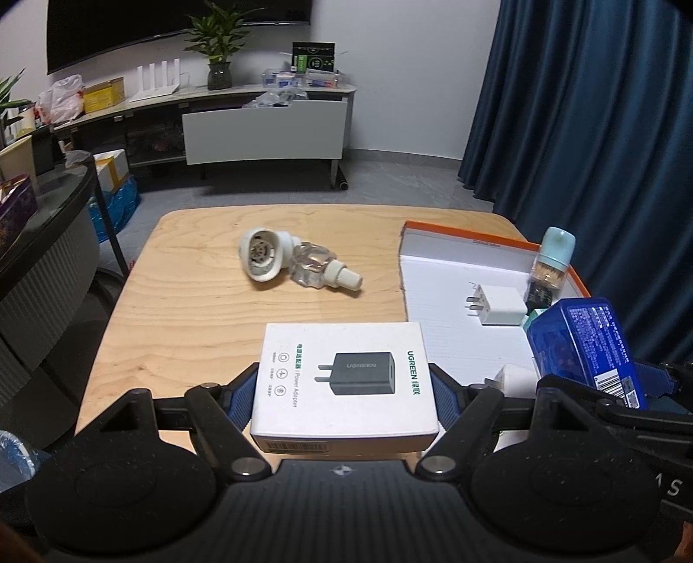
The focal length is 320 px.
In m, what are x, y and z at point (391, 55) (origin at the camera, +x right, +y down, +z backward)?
(0.211, -1.125, -1.193)

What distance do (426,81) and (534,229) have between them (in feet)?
2.90

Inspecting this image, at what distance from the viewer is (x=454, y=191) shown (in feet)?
4.87

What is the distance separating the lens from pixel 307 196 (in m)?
1.25

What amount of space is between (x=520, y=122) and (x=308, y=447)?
149.0 cm

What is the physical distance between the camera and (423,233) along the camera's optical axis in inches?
14.16

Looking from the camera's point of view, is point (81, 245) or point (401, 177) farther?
point (401, 177)

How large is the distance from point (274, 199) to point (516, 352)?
111.3cm

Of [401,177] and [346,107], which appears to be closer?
[346,107]

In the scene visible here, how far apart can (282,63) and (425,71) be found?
0.68 m

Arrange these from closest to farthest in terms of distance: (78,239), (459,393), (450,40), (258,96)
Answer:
(459,393) → (78,239) → (258,96) → (450,40)

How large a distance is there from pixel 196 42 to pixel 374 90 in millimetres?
860

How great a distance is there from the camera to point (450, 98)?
137.1cm

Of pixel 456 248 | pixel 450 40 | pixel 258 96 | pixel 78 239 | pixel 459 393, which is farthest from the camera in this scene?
pixel 450 40

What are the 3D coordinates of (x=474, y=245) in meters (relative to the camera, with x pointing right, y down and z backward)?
(0.155, -0.061, -0.366)

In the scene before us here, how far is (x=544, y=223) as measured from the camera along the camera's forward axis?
3.602 ft

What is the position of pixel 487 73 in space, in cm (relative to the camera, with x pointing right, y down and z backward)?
(66.8, -105.4, -115.8)

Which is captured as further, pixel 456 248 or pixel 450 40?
pixel 450 40

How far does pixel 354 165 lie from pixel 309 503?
5.409 feet

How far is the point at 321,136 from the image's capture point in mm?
1046

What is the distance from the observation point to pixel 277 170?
140.3 centimetres

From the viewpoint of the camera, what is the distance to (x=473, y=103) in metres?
1.39

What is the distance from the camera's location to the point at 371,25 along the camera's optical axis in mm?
1073
